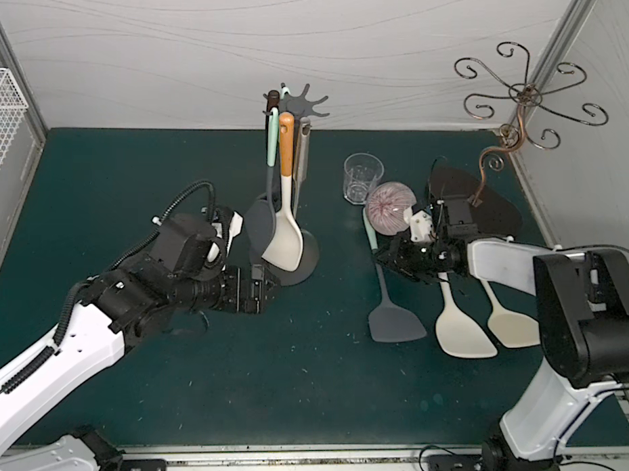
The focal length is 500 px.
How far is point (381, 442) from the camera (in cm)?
79.7
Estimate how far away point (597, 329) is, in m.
0.500
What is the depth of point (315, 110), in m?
0.712
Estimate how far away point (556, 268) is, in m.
0.525
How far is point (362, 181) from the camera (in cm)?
111.9
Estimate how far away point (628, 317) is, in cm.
50.5
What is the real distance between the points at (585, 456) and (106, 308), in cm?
79.2
